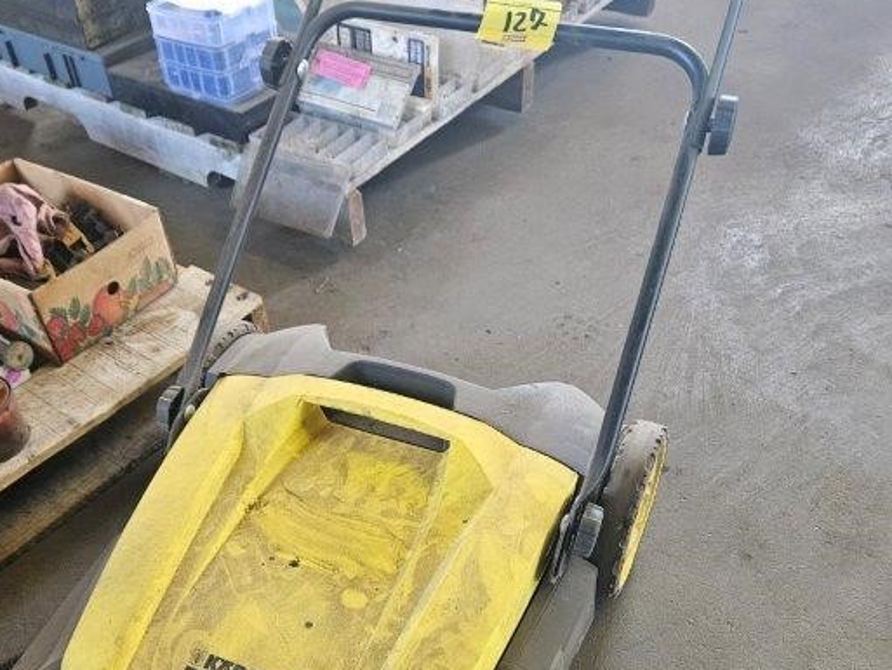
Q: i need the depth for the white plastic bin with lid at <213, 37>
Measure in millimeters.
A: 2214
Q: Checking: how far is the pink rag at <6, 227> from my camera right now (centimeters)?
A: 194.1
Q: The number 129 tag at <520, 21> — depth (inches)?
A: 54.3
